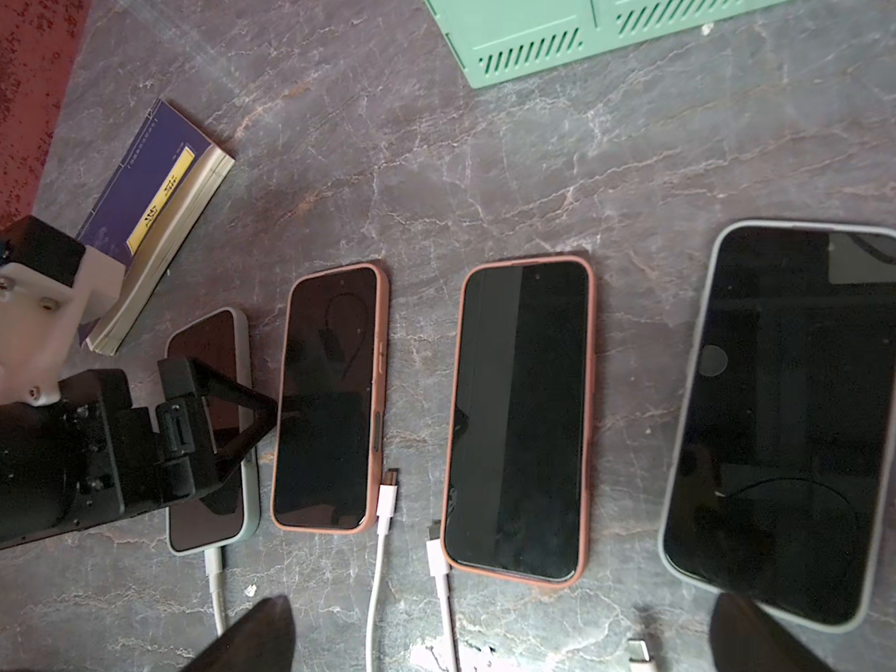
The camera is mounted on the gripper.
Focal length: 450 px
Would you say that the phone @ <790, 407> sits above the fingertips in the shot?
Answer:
Yes.
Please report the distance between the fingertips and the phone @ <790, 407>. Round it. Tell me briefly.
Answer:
Right now, the phone @ <790, 407> is 16 cm from the gripper tips.
